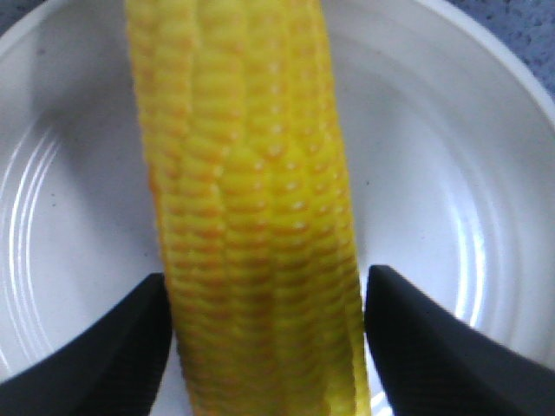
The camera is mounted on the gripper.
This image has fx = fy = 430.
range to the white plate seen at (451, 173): 5 inches
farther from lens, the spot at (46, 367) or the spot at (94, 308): the spot at (94, 308)
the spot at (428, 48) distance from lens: 4 inches
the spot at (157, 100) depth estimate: 3 inches
